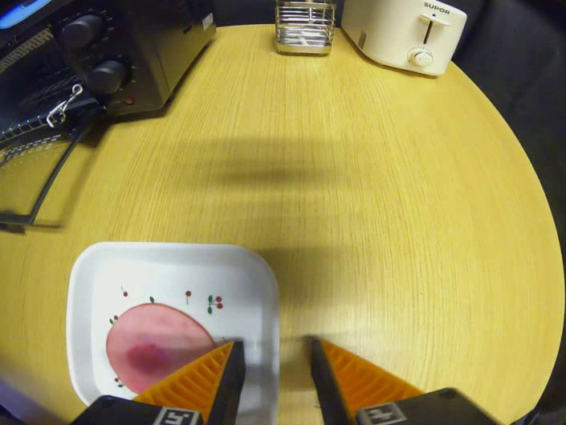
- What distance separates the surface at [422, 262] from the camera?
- 6.9 in.
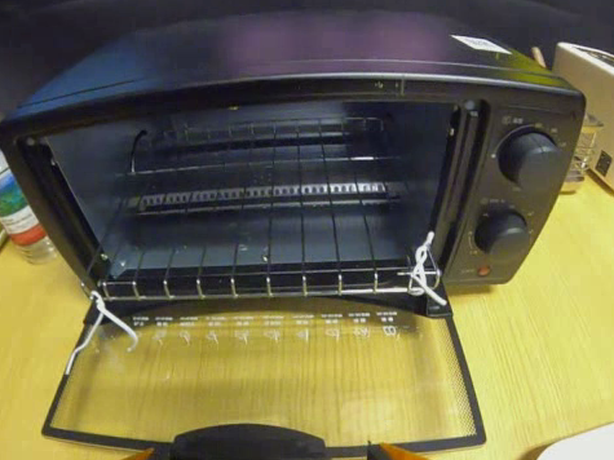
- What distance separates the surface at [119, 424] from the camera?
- 9.7 in.
